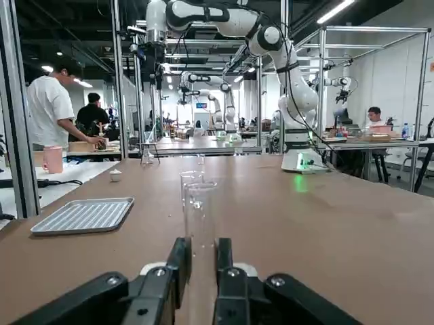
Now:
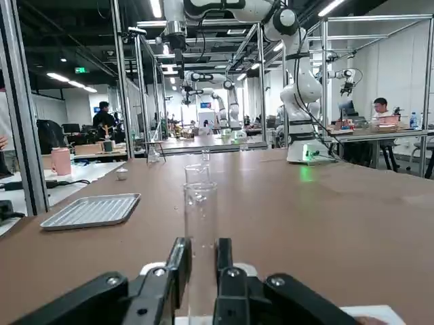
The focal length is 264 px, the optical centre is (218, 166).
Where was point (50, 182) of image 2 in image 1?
[41, 181]
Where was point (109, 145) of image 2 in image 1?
[103, 143]
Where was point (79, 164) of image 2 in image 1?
[72, 162]
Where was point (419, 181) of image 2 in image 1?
[410, 196]
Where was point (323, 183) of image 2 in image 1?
[316, 195]
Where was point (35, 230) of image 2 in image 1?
[25, 235]
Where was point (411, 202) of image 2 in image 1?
[403, 219]
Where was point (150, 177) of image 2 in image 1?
[144, 179]
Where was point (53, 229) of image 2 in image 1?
[43, 234]
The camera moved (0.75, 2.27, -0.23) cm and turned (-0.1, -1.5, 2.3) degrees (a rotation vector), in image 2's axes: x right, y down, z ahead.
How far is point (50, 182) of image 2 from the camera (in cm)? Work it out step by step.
In image 1: (41, 181)
Lens distortion: small
Without the rotation = (41, 181) rotated by (0.1, 1.5, -2.3) degrees = (52, 187)
Shift in y = 187 - 182 = 5 px, too small to triangulate
Depth by eye: about 114.5 cm
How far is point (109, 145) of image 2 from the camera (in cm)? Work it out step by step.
In image 1: (103, 143)
Lens distortion: small
Without the rotation = (103, 143) rotated by (0.1, 1.5, -2.3) degrees = (110, 147)
Shift in y = 147 - 145 = 2 px, too small to triangulate
Depth by eye: about 270.9 cm
